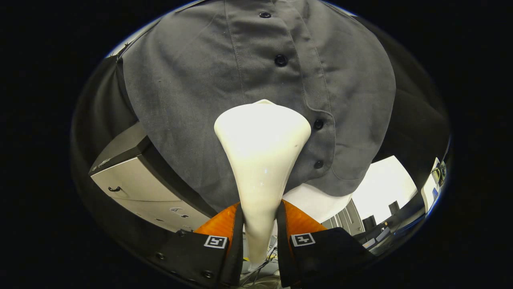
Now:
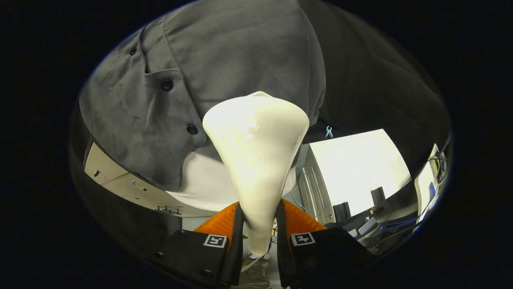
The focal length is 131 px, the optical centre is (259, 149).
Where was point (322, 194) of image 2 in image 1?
[352, 213]
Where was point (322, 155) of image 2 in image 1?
hidden
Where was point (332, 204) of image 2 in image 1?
[361, 218]
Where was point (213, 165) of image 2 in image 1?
[311, 194]
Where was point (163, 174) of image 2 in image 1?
hidden
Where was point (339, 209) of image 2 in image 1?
[367, 222]
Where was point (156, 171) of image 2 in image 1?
hidden
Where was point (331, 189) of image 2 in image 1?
[360, 208]
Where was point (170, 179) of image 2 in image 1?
hidden
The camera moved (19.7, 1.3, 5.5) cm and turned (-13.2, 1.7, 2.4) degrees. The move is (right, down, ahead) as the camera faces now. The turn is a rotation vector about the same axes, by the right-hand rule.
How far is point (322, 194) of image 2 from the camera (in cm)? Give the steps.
Same point in image 1: (352, 213)
Lens distortion: too large to triangulate
Depth by eye ≈ 49.6 cm
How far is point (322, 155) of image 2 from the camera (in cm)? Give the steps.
Same point in image 1: hidden, so can't triangulate
Depth by eye ≈ 53.8 cm
